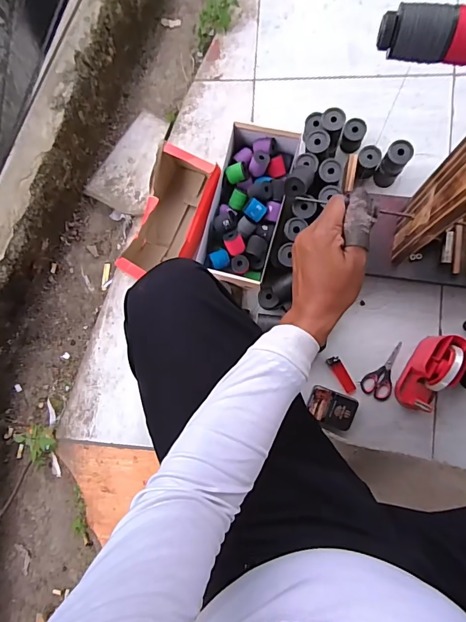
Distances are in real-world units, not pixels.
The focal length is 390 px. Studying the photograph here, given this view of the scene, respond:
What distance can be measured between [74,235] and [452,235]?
0.785m

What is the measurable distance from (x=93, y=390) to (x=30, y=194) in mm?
421

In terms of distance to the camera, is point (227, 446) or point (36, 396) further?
point (36, 396)

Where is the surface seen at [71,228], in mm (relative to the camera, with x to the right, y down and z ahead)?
(-376, -187, 922)

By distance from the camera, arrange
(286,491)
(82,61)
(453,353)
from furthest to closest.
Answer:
(82,61) > (453,353) > (286,491)

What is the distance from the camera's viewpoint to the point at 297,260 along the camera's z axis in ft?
1.535

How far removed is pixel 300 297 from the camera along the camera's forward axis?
469 mm

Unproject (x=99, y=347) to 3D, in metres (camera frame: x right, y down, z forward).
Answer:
(-0.298, 0.084, 0.859)

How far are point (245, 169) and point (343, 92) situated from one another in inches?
10.47

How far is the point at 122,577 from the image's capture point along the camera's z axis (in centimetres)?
24.9

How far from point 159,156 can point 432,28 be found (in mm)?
589

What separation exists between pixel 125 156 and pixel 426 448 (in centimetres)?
90.0

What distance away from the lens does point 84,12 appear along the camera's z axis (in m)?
0.820

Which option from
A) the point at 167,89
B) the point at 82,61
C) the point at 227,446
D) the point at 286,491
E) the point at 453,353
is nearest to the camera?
the point at 227,446

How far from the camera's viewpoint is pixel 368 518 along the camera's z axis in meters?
0.479

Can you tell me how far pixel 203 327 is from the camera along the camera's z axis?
46.1cm

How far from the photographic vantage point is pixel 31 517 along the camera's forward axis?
0.860 m

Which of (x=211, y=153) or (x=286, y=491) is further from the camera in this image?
(x=211, y=153)

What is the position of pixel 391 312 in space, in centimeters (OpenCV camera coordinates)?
(32.3, 0.8, 82.6)

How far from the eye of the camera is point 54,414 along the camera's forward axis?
2.840 ft

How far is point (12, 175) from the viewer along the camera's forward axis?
0.797 metres

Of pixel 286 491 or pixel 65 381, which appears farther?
pixel 65 381

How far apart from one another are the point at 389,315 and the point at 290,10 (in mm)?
673
